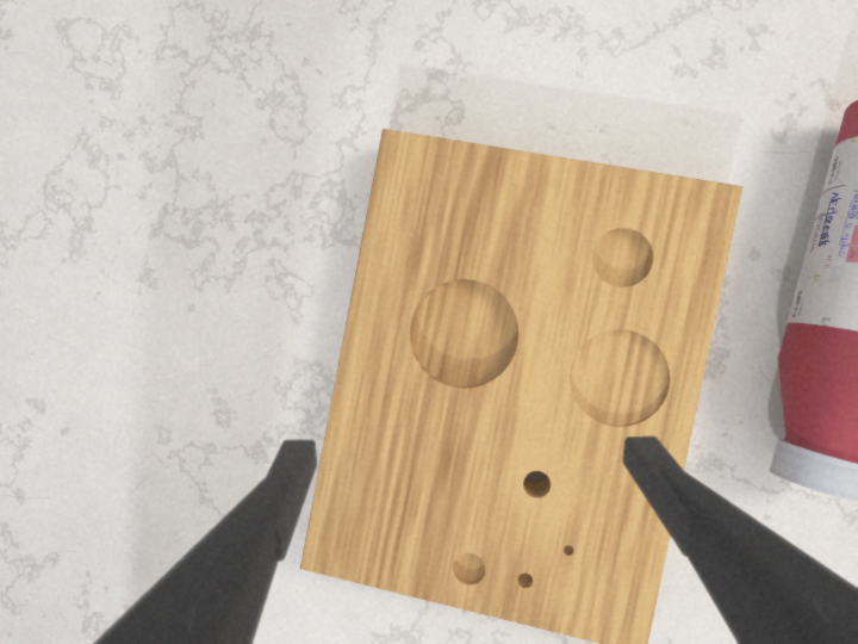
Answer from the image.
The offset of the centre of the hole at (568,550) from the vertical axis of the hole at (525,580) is 0.8 in.
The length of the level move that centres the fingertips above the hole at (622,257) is 3.0 in.
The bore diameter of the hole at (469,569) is 0.5 in.
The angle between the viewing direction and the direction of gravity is 6°.
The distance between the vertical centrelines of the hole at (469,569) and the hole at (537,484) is 1.7 in.
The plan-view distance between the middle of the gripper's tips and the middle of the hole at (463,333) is 0.9 in.
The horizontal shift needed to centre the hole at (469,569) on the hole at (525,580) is 0.9 in.
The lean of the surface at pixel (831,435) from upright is 58°.
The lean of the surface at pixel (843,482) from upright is 90°.
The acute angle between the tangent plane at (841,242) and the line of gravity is 30°.
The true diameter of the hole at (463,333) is 1.7 in.
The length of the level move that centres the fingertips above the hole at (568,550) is 2.8 in.
